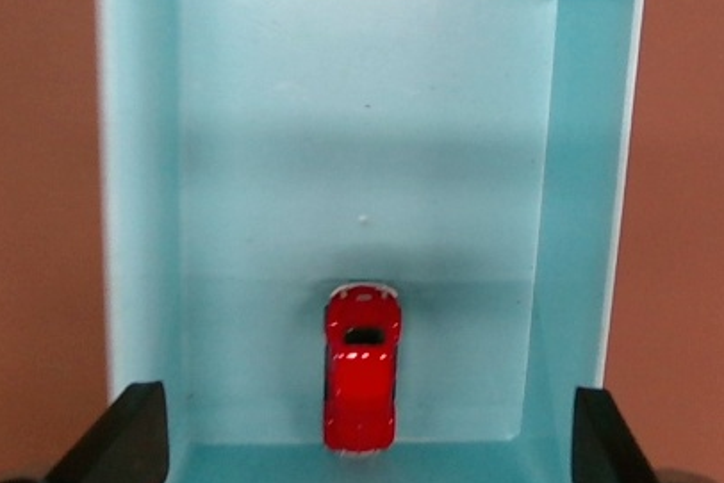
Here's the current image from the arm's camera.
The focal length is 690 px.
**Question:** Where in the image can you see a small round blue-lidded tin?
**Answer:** No small round blue-lidded tin in view, so I can't say.

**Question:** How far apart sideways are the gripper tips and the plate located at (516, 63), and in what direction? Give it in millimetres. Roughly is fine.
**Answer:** There isn't a plate in this view.

